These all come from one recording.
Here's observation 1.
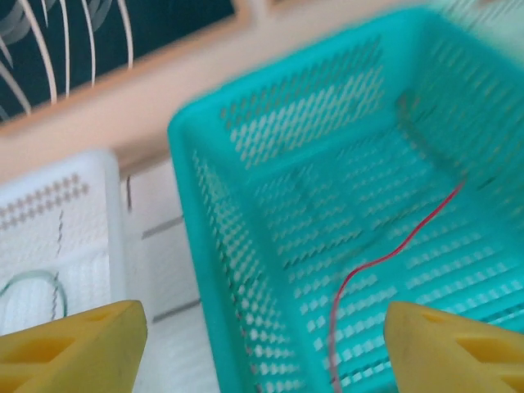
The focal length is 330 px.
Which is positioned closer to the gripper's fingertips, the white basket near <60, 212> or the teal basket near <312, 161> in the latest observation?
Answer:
the teal basket
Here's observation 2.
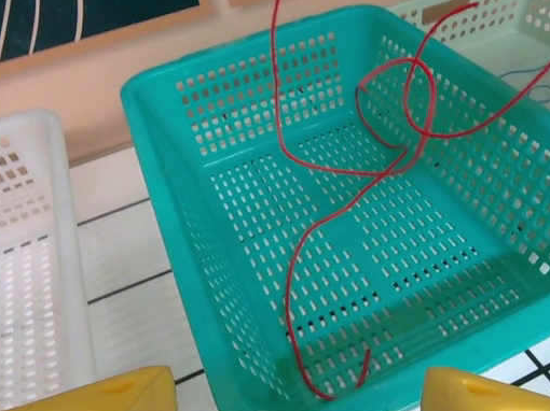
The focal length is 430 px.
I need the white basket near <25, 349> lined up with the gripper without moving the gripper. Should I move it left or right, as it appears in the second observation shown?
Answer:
right
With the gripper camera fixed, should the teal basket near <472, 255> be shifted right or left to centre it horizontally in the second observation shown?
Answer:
left
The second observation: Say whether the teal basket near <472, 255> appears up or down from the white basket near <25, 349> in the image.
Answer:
up
